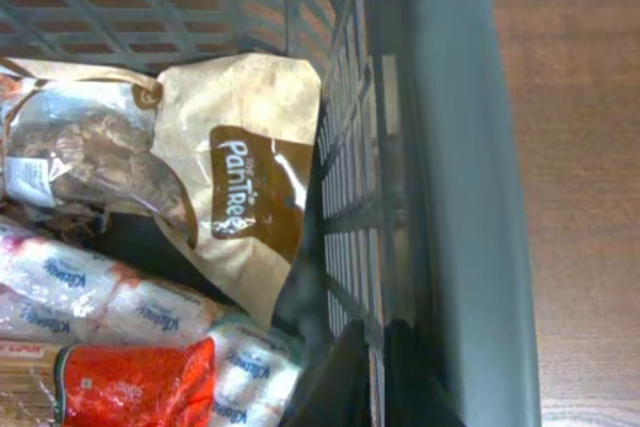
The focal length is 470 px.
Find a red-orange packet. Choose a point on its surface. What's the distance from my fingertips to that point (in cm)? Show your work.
Where the fingertips would meet: pixel (379, 342), depth ≈ 9.5 cm
Red-orange packet: pixel (131, 388), depth ≈ 21.4 cm
Forward = object depth - fingertip depth = 21.4 - 9.5 = 11.9 cm
Right of the fingertips ≈ -11.4 cm
Down from the fingertips ≈ 6.6 cm
Straight-line distance = sqrt(forward^2 + right^2 + down^2) = sqrt(11.9^2 + (-11.4)^2 + 6.6^2) = 17.8 cm
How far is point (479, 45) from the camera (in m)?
0.089
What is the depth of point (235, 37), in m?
0.241
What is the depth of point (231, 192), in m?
0.268
